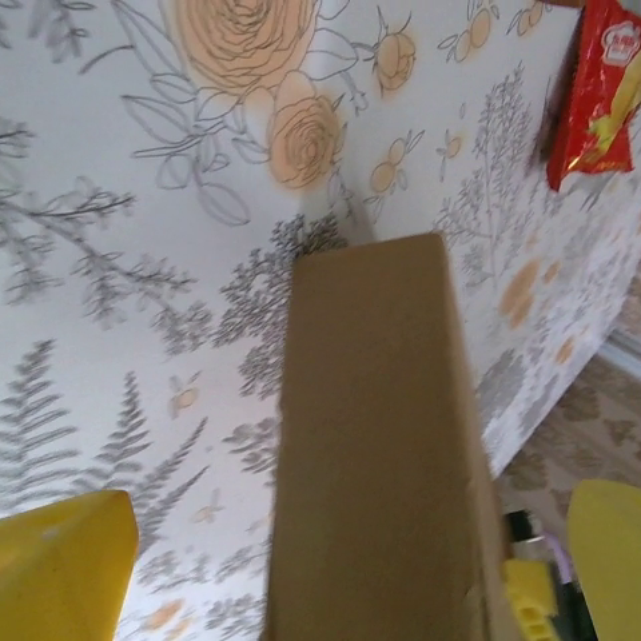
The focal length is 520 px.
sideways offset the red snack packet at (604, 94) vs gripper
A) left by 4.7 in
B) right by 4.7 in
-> B) right by 4.7 in
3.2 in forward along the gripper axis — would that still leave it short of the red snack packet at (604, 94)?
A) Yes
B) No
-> A) Yes
